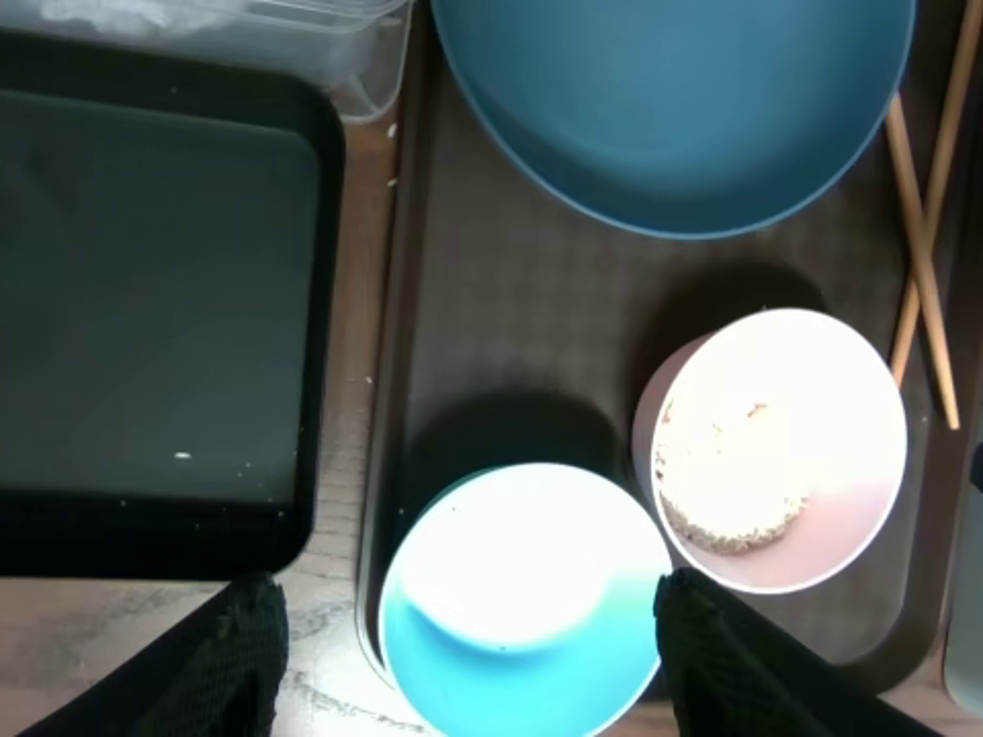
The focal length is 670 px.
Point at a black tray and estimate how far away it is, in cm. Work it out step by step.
Pixel: (72, 195)
Edges: (64, 574), (75, 44)
Size in pixels = sqrt((75 - 64)^2 + (574 - 44)^2) = 530 px
Physical size: about 19.5 cm
Depth = focal length * physical size / size in pixels = 670 * 19.5 / 530 = 24.7 cm
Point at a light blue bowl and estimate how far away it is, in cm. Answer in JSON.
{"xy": [687, 111], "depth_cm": 30.3}
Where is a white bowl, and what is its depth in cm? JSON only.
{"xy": [791, 357], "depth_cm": 29.7}
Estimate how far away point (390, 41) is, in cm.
27.3
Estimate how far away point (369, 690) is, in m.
0.299
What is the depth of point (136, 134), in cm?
26.2
